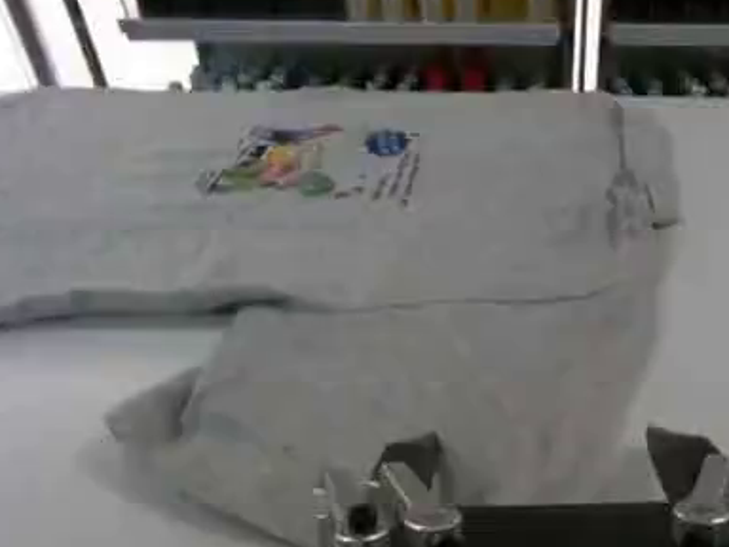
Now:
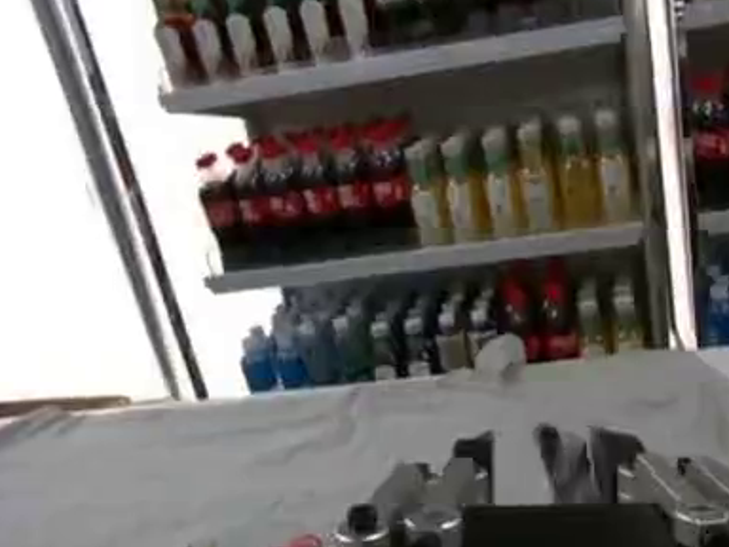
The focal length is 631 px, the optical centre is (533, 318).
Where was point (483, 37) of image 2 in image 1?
out of view
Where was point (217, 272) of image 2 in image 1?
[132, 16]
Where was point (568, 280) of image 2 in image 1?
[487, 73]
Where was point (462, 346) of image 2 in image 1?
hidden
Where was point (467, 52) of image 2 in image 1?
out of view
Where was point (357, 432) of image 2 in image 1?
[313, 118]
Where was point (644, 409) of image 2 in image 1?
[526, 121]
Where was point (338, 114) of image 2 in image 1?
out of view
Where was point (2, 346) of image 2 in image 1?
out of view
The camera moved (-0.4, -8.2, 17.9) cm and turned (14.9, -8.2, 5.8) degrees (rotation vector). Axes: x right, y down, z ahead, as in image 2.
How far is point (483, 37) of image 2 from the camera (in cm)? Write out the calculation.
Same point in image 1: out of view, so can't triangulate
Depth ≈ 112.9 cm
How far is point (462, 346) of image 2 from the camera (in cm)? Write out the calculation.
Same point in image 1: hidden, so can't triangulate
Depth ≈ 126.2 cm
